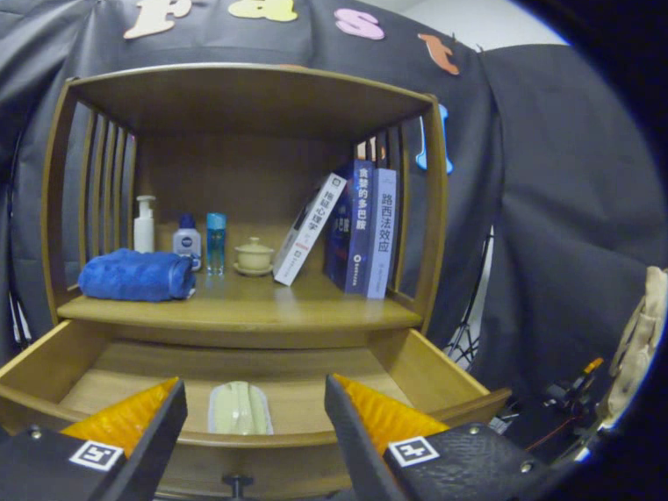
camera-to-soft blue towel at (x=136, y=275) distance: 32.4cm
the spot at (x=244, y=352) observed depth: 43.7cm
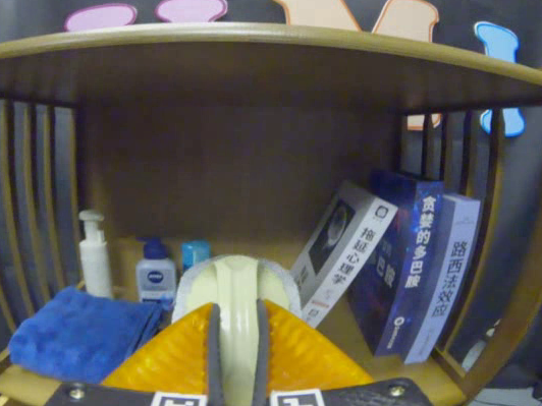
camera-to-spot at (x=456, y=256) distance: 30.9cm
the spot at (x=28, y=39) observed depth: 14.1cm
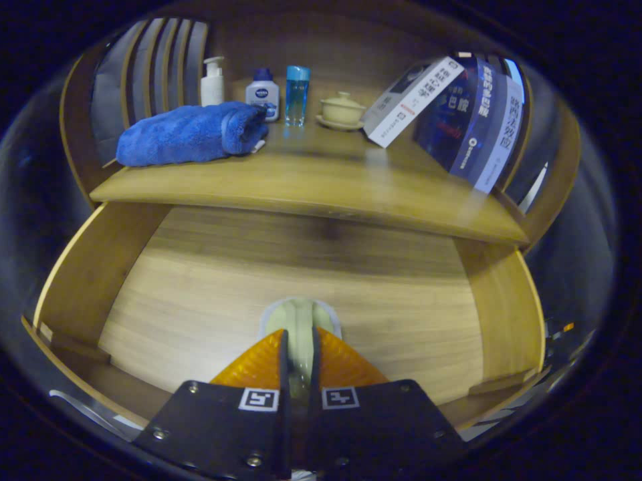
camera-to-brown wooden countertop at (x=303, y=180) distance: 18.3cm
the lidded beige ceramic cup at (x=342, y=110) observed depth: 29.0cm
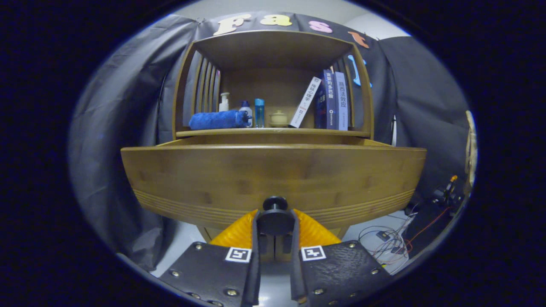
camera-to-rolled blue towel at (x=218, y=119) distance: 34.4cm
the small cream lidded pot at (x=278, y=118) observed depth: 52.5cm
